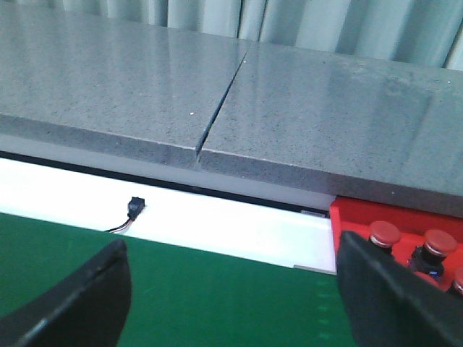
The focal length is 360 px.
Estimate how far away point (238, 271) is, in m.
0.386
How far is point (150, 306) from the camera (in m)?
0.343
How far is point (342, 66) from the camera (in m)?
0.911
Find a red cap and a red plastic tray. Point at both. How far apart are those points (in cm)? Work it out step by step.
Red cap: at (385, 234), depth ≈ 44.3 cm
Red plastic tray: at (352, 215), depth ≈ 55.8 cm
Difference in the image plane ≈ 0.8 cm
Depth difference = 55.8 − 44.3 = 11.5 cm
Distance = √(difference in the image plane² + depth difference²) = √(0.8² + 11.5²) = 11.5 cm
